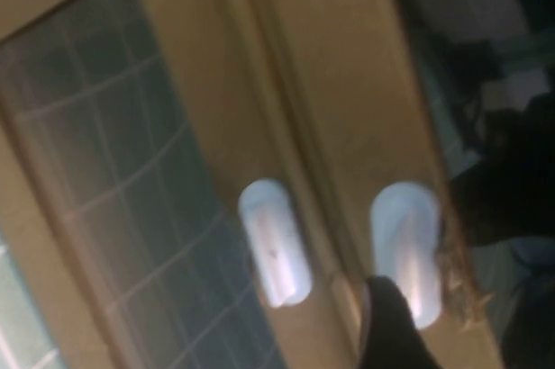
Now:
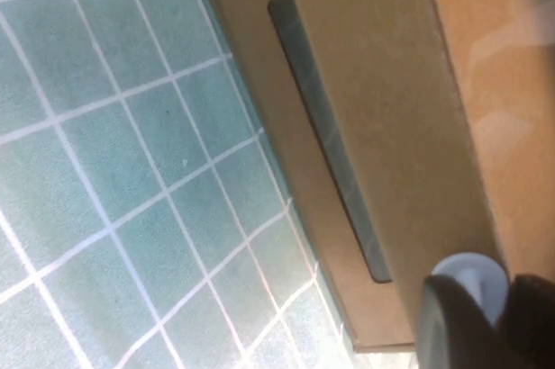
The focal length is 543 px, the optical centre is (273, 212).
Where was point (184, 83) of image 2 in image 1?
out of view
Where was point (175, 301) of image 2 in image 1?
out of view
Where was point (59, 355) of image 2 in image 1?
out of view
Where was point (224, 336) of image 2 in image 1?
out of view
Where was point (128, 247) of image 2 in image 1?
out of view
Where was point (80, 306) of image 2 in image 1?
out of view
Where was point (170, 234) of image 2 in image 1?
out of view
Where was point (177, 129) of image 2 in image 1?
out of view
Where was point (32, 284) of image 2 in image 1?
out of view
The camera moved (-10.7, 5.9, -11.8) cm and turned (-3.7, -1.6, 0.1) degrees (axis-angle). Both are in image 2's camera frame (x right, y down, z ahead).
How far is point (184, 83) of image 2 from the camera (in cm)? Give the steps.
In image 1: out of view, so can't triangulate
Depth by eye ~ 28.9 cm
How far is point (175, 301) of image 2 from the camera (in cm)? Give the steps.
In image 1: out of view, so can't triangulate
Depth by eye ~ 25.2 cm
